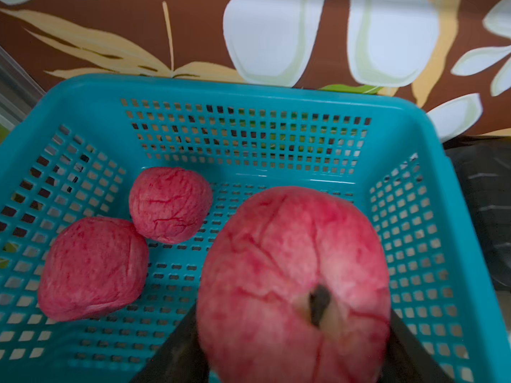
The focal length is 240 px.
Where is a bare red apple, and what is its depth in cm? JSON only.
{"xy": [293, 298], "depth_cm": 5.9}
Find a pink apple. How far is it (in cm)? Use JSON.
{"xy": [96, 263], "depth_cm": 17.9}
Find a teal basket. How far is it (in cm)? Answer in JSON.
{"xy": [355, 147], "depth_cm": 26.2}
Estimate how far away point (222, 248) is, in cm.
6.7
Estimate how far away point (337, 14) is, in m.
0.189
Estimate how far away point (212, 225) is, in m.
0.264
